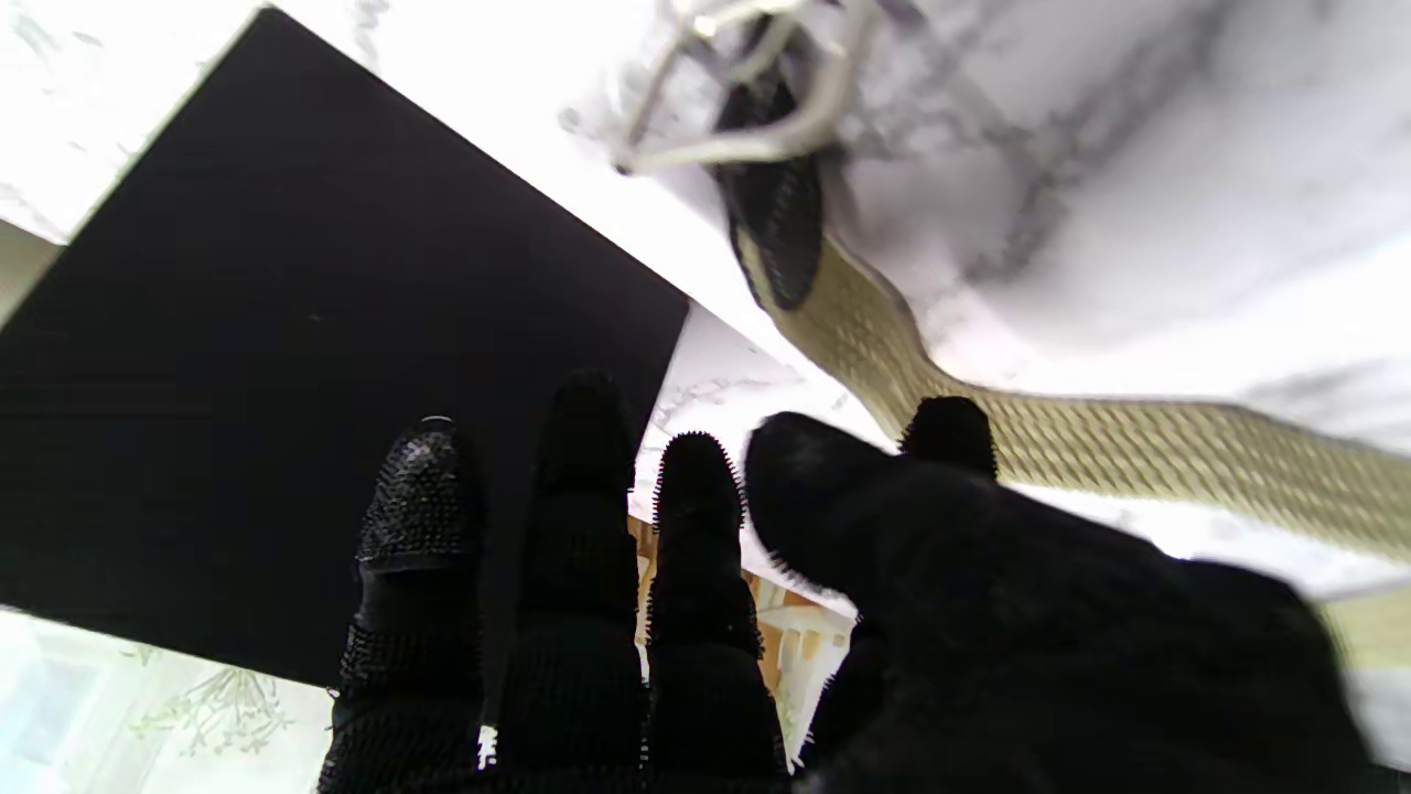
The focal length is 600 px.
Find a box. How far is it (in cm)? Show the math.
Location: (277, 330)
Edge pixels: (155, 644), (492, 160)
Apparent span = √((492 - 155)² + (644 - 160)²) = 590 px
Real span ≈ 14.2 cm
Depth = focal length × real span / apparent span = 600 × 14.2 / 590 = 14.4 cm
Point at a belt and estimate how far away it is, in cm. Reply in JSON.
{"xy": [1103, 441], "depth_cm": 18.5}
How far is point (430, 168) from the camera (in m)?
0.166
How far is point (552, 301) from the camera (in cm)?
18.3
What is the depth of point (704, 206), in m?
0.171
